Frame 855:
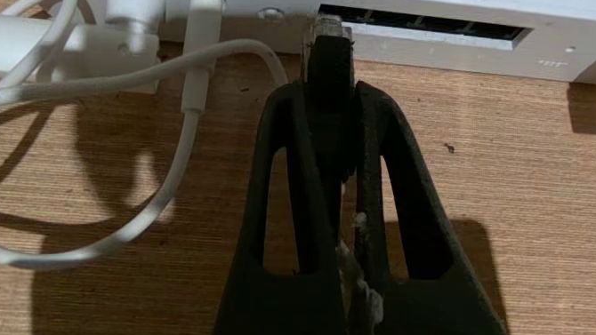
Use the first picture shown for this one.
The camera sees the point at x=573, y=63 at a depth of 15.8 centimetres.
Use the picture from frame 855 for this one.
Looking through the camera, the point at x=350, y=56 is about 11.2 centimetres away.
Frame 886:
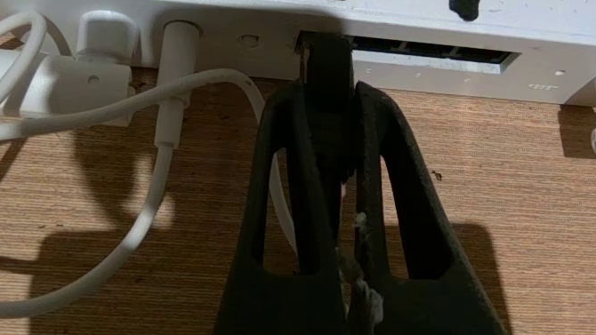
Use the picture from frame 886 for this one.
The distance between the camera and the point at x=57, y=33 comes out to 13.2 centimetres.
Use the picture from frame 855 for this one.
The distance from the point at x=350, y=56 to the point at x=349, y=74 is 0.3 centimetres.
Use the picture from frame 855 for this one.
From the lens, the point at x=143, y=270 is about 13.6 centimetres away.
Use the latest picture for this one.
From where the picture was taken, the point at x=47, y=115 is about 11.8 centimetres away.
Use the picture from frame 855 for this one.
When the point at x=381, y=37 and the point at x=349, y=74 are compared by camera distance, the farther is the point at x=381, y=37.
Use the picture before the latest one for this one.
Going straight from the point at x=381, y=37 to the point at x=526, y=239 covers 6.5 centimetres.
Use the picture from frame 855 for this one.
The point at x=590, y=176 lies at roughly 16.3 centimetres from the camera.
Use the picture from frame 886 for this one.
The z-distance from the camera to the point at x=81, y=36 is 12.4 centimetres.
